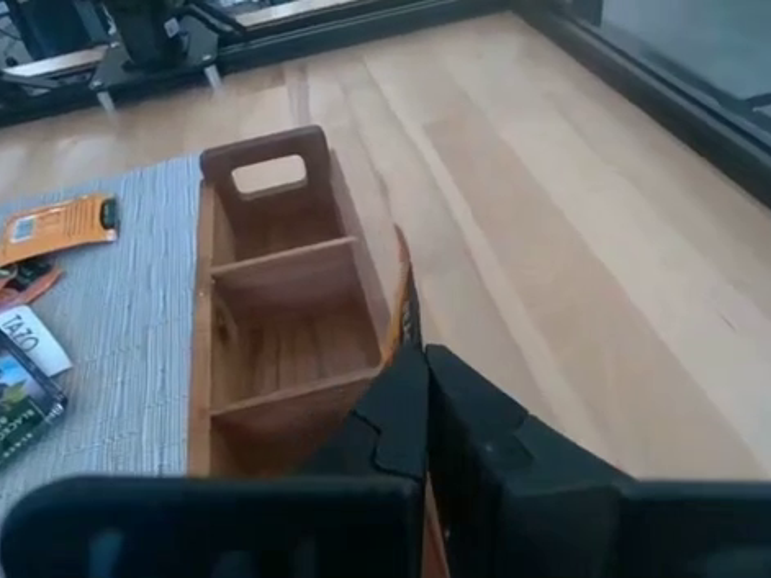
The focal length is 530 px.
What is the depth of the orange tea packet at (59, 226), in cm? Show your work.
True size ≈ 7.6 cm
Edge pixels: (0, 240), (116, 213)
Size in the image = √((116 - 0)² + (240 - 213)²) = 119 px
Depth = focal length × true size / size in the image = 530 × 7.6 / 119 = 33.8 cm
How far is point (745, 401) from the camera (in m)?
0.215
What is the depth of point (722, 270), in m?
0.263
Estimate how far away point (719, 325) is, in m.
0.242
